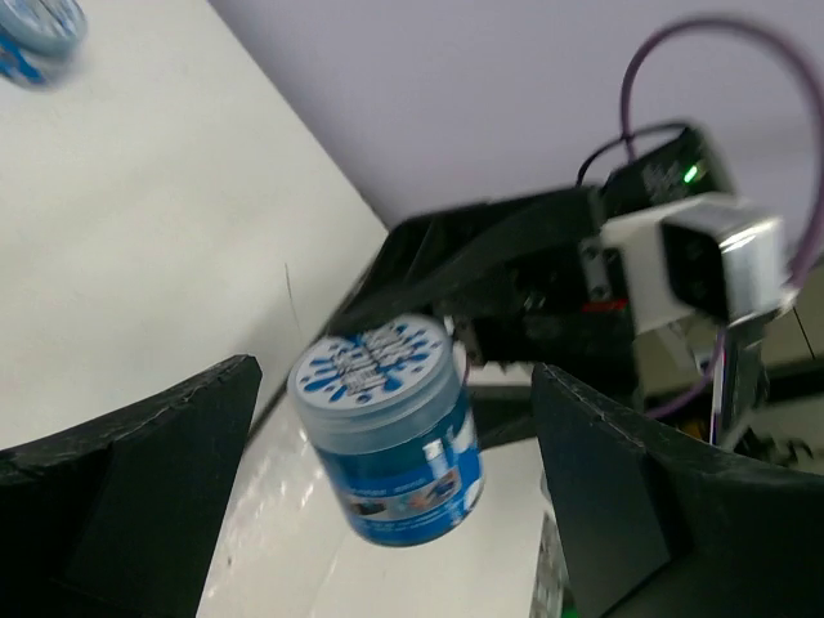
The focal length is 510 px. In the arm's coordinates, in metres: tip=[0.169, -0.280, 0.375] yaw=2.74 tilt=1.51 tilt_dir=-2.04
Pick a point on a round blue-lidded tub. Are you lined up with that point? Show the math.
Round blue-lidded tub: pixel (379, 395)
Spot straight below the gripper: (34, 529)
Error right in the image ≈ 0.019 m
Error up in the image ≈ 0.006 m
Image right, in the arm's axes = (cos(yaw), sin(yaw)) = (cos(2.74), sin(2.74)) = (-0.920, 0.391)
Image up, in the arm's axes = (-sin(yaw), cos(yaw)) = (-0.391, -0.920)
Move = error right · image right + error up · image up = 0.019 · (-0.920, 0.391) + 0.006 · (-0.391, -0.920) = (-0.020, 0.002) m
Target = tip + move = (0.169, -0.280) + (-0.020, 0.002) = (0.149, -0.278) m
Length of the move = √((-0.020)² + 0.002²) = 0.02010 m
Lined up (within 0.02 m)? 0.02010 ≥ 0.02, so no
